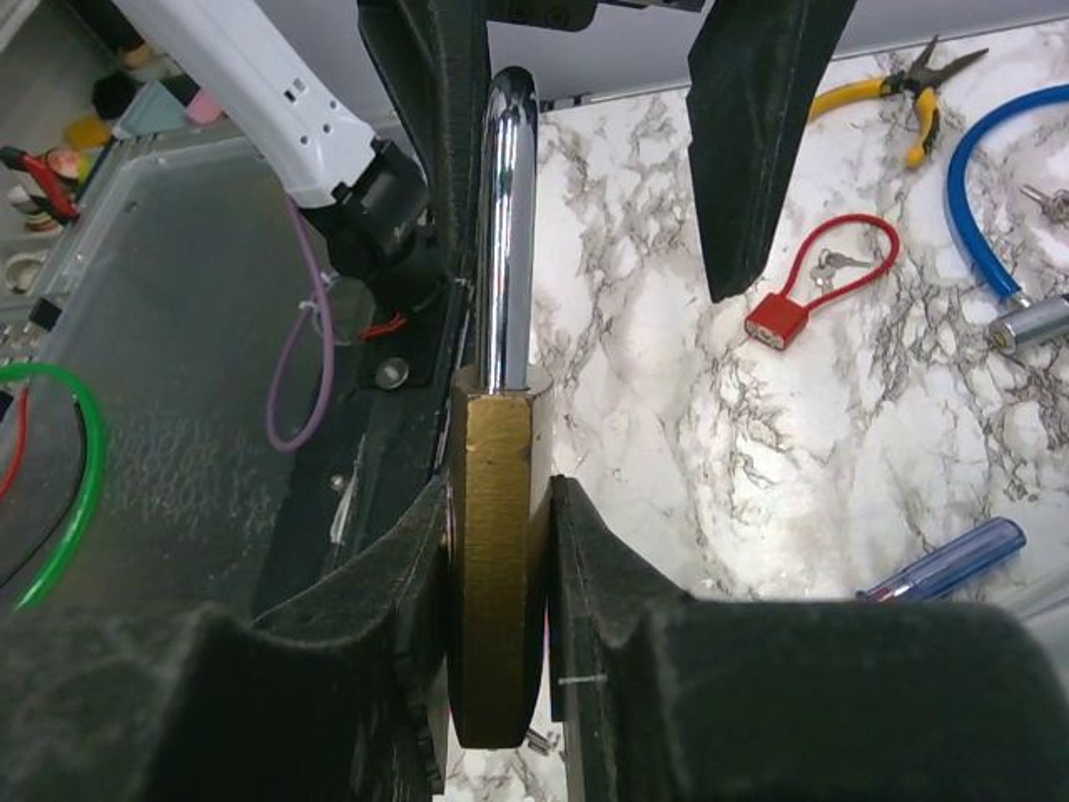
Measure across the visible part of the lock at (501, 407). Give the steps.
Physical size ≈ 10.5 cm
Endpoints: (492, 748), (510, 68)
Size in the image = √((510 - 492)² + (748 - 68)²) = 680 px
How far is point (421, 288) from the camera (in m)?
0.56
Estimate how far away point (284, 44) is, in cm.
41.1
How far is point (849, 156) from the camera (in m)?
0.54
